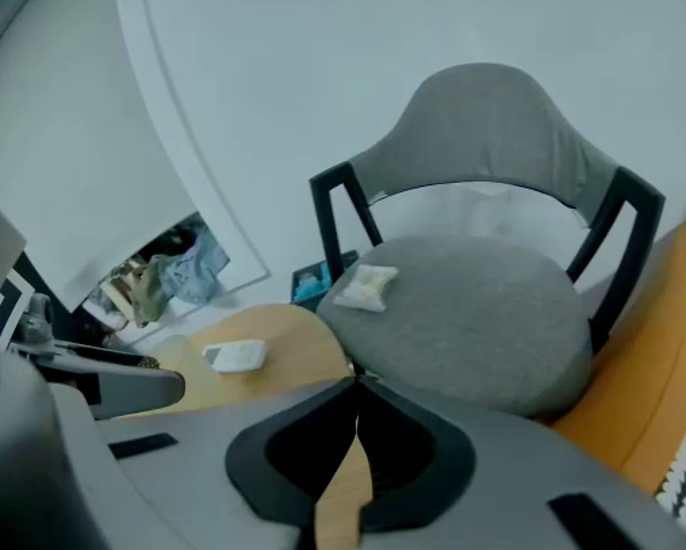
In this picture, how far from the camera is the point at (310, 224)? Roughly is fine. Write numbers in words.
seventy-seven centimetres
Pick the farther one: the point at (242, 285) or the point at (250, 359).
the point at (242, 285)
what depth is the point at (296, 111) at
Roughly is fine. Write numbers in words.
fifty-five centimetres
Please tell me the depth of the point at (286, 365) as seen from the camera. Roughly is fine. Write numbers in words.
twenty-eight centimetres
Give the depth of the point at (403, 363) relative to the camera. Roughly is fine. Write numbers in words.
twenty-four centimetres
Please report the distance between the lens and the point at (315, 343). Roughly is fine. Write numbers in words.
thirty centimetres
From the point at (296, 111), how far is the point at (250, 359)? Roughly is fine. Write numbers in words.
sixty-nine centimetres
